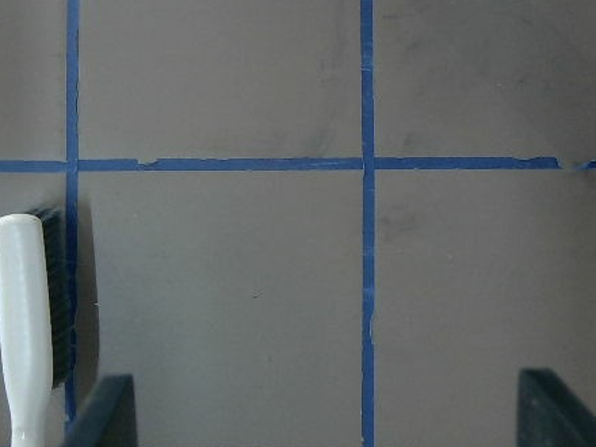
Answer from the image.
approach-axis distance from fingertips to the brush handle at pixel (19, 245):
11.8 in
the brush handle side relative to gripper (left/right):
left
